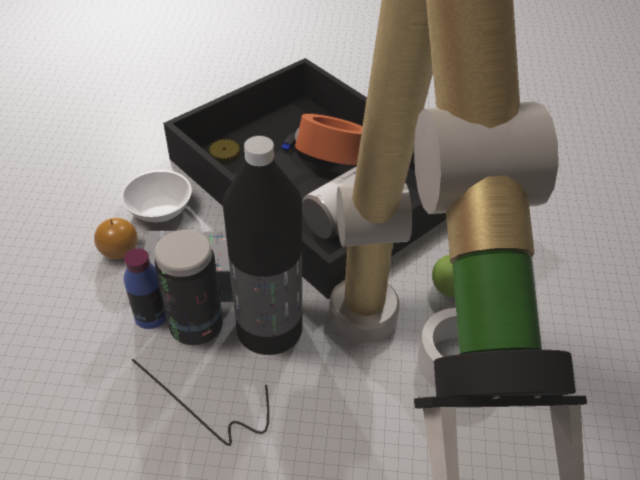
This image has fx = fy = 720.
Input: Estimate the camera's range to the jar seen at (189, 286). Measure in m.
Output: 0.851
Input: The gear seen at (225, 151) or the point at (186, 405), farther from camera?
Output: gear seen at (225, 151)
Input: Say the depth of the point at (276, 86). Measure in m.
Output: 1.266
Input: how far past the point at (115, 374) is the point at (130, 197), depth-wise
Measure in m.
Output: 0.198
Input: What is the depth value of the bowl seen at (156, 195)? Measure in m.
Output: 1.134
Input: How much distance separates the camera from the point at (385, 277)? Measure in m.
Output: 0.896
